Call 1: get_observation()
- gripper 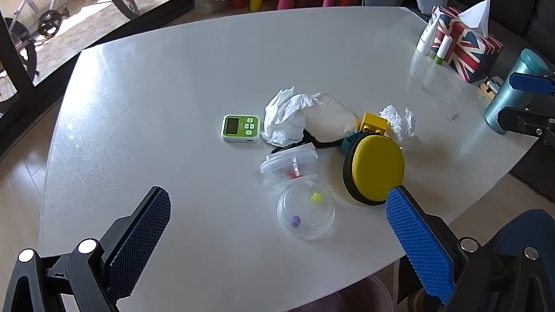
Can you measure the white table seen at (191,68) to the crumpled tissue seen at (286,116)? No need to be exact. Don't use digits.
Twenty-one centimetres

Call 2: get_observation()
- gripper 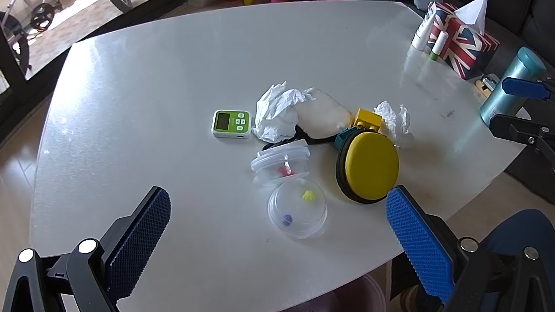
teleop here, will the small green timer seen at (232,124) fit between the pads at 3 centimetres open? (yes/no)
No

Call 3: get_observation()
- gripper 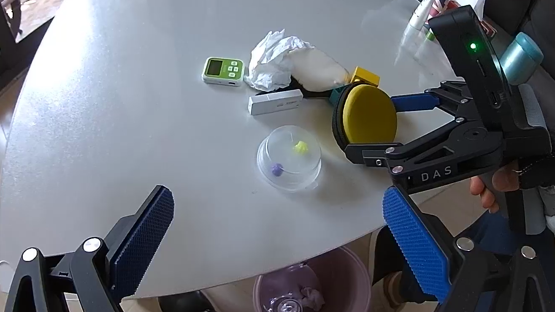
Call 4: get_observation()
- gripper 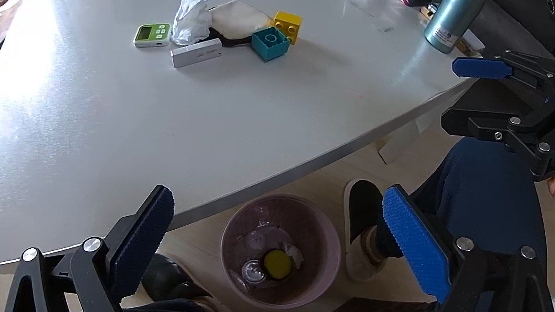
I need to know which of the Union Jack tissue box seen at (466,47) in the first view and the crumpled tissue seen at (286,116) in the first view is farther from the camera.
The Union Jack tissue box

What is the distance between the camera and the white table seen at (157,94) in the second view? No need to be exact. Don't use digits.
Thirty-four centimetres

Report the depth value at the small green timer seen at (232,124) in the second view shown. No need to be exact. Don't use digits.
Thirty-one centimetres

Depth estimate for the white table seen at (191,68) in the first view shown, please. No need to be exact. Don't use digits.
Forty-one centimetres

